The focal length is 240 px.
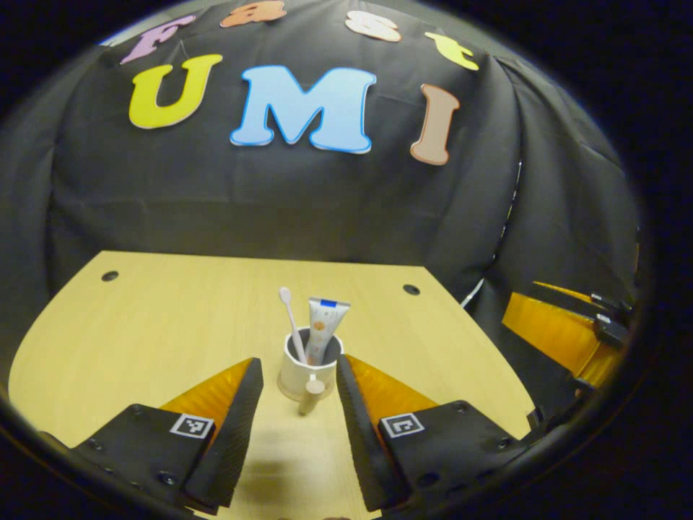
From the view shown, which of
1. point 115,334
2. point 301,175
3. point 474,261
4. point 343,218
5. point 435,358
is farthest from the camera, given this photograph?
point 474,261

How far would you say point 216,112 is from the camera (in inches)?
16.56

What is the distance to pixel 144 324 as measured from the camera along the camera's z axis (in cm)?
33.2

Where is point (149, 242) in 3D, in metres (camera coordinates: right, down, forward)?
(-0.627, -0.074, 0.546)

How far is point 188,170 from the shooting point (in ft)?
1.590

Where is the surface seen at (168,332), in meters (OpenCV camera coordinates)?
(-0.353, 0.170, 0.344)

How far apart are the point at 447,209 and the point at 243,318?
741 millimetres

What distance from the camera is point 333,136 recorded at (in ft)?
1.836

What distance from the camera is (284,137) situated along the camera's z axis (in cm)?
52.4

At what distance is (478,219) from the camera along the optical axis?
79.3cm

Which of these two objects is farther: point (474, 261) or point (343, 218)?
point (474, 261)

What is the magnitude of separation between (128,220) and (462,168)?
3.678ft

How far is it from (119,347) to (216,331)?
22.8 centimetres

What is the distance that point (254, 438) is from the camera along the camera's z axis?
0.224 m

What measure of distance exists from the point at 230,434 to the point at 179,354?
1.275 ft

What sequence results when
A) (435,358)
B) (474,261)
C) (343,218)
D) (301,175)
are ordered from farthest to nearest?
1. (474,261)
2. (343,218)
3. (301,175)
4. (435,358)

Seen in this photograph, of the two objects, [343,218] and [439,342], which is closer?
[439,342]

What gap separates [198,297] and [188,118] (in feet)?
1.834

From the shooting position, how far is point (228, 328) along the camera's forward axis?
414 mm

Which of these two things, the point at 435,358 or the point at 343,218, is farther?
the point at 343,218

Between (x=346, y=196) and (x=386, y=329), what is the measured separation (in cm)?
44.6

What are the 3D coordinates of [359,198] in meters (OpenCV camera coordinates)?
(0.047, -0.214, 0.698)

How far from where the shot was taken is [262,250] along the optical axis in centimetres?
69.2
